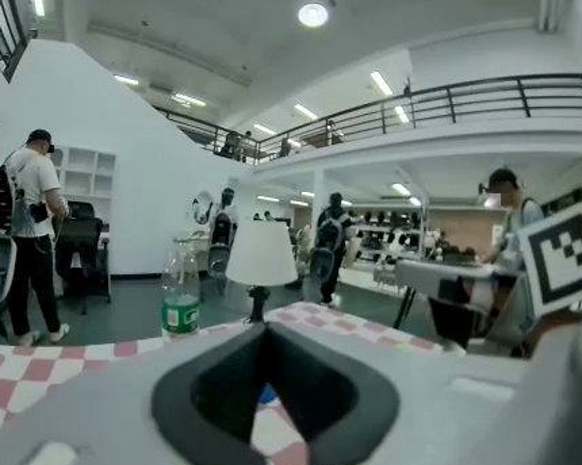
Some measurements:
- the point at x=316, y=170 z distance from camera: 3.9 metres
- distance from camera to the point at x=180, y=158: 2.7 metres
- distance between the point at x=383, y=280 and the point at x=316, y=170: 2.4 metres
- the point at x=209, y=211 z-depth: 3.1 metres
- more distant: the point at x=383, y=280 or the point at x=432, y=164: the point at x=383, y=280
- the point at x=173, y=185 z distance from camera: 2.7 metres
